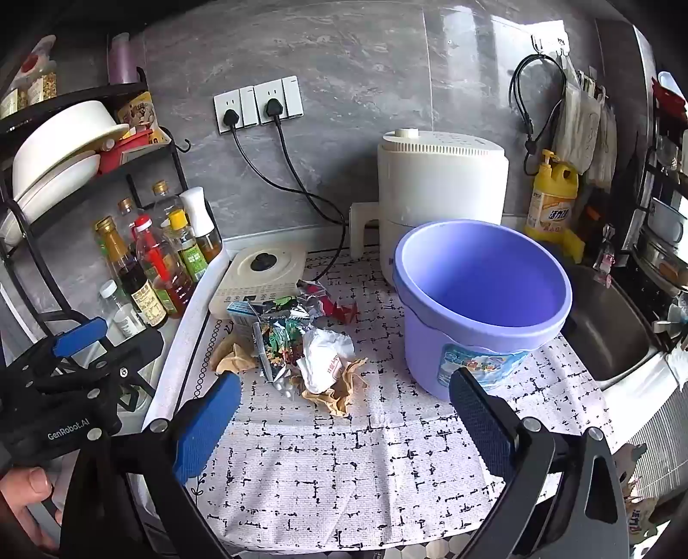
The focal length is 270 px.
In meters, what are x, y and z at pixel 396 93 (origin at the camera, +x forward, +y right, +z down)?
(0.400, 0.104, -0.397)

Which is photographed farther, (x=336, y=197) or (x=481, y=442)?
(x=336, y=197)

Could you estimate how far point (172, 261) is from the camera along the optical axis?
1.376 feet

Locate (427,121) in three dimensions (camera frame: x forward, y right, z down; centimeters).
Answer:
(43.7, 17.2, -35.6)

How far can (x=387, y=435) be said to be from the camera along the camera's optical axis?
0.273 meters

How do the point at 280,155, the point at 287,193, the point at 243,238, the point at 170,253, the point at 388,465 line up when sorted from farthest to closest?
the point at 243,238 > the point at 287,193 > the point at 280,155 > the point at 170,253 > the point at 388,465

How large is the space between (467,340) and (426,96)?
1.608ft

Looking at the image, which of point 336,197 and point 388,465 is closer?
point 388,465

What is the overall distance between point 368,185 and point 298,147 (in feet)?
0.557

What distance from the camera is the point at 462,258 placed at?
328mm

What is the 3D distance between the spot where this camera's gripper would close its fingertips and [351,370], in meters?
0.196

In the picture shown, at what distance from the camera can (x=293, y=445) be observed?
27.6 cm

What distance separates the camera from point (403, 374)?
33.9 centimetres

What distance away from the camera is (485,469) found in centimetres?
22.1

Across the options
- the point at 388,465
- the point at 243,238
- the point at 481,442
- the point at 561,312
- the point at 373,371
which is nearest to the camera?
the point at 481,442

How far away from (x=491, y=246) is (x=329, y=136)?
0.370 m

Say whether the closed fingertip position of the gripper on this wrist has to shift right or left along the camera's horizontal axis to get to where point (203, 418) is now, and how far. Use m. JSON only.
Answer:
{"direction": "left", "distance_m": 0.050}

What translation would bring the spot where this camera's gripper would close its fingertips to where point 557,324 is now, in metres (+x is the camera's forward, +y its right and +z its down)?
(0.037, 0.177, -0.012)

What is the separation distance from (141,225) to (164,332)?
8.57 inches

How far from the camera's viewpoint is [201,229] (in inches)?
19.45

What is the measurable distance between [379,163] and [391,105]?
19.4 centimetres

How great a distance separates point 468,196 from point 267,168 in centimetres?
39.8

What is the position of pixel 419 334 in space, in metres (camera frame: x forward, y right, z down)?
(0.259, 0.077, 0.040)

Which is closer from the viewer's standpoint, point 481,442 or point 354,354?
point 481,442

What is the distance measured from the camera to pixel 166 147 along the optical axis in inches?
16.54

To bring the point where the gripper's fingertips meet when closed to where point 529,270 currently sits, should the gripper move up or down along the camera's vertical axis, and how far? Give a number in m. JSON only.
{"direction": "up", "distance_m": 0.067}

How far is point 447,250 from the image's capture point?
323mm
